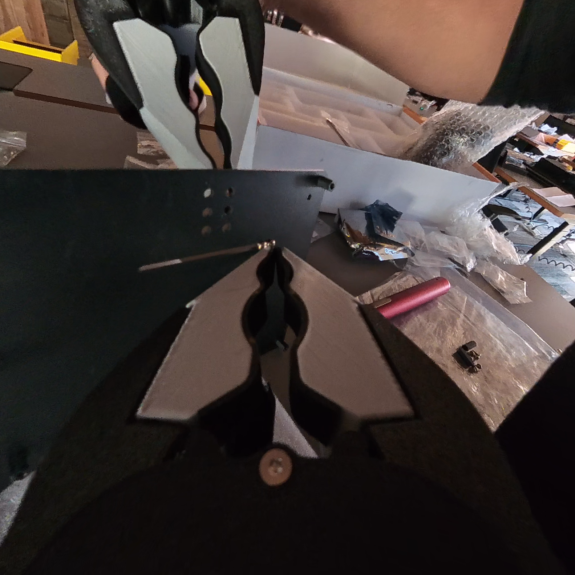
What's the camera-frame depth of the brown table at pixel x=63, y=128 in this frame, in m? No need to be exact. 0.34m
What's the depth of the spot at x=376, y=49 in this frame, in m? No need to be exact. 0.23m
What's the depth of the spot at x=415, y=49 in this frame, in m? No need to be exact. 0.22m
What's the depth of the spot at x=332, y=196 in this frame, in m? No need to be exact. 0.35m
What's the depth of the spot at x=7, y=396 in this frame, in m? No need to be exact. 0.10m
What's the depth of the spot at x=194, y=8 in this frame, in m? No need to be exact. 0.15m
